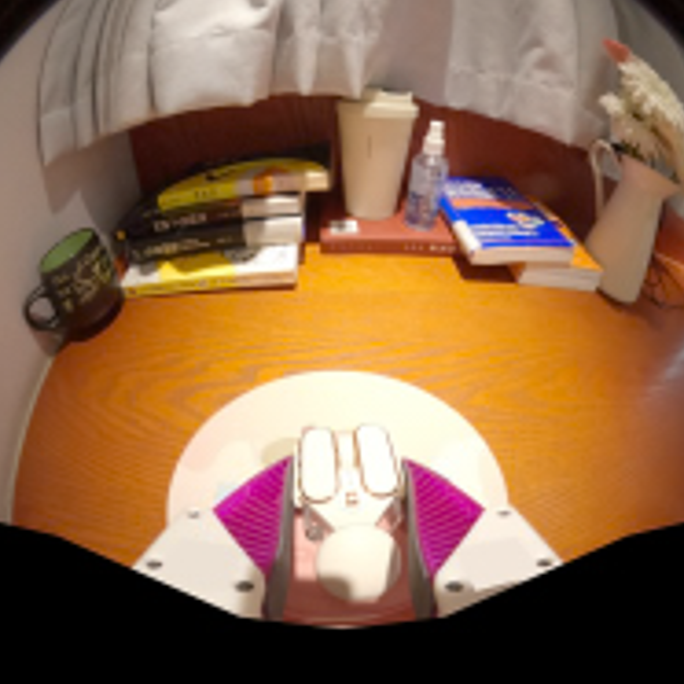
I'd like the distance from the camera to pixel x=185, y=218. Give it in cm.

Roughly 30.6 cm.

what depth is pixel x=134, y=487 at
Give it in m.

Its depth is about 0.180 m.

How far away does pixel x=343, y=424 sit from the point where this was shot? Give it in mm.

Maybe 221 mm.

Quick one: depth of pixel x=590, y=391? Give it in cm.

Looks like 23.9 cm.

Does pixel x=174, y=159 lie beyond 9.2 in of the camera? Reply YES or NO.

YES

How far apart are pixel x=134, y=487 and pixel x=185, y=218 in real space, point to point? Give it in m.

Best guess: 0.274 m.

